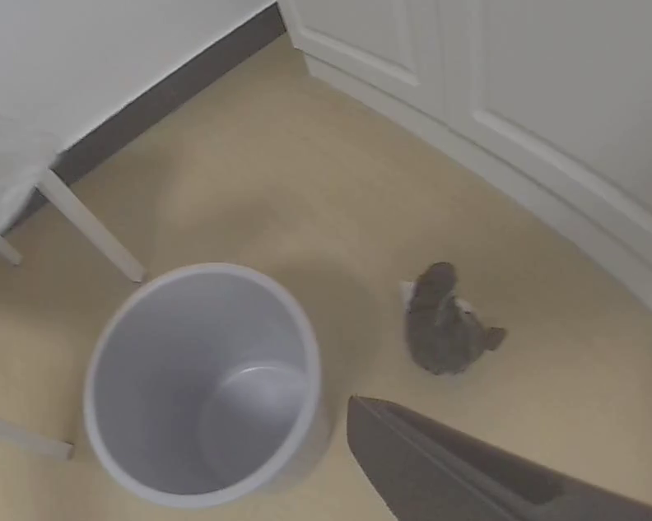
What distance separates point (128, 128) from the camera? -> 36.2 in.
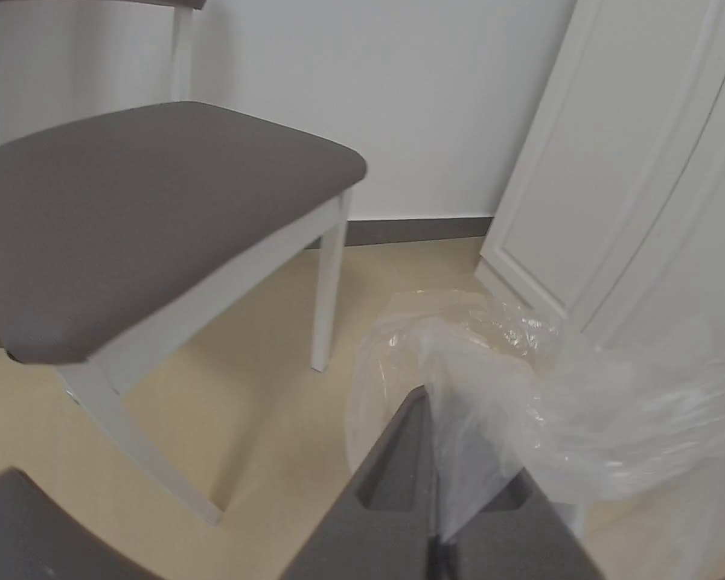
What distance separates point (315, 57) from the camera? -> 22.7 in.
